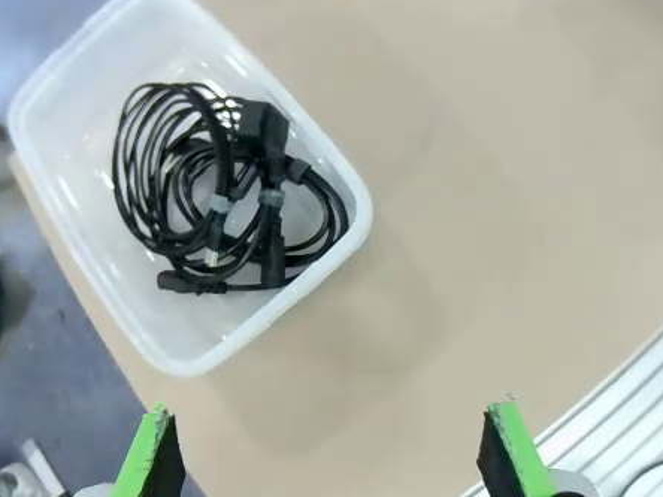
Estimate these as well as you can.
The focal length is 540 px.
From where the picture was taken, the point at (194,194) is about 52.4 cm away.
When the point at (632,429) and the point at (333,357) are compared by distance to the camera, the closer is the point at (333,357).
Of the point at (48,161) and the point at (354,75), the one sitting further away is the point at (354,75).
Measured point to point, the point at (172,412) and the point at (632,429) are 52.0 cm apart.
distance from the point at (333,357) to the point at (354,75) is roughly 27.4 cm
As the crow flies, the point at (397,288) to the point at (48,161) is 34.3 cm.
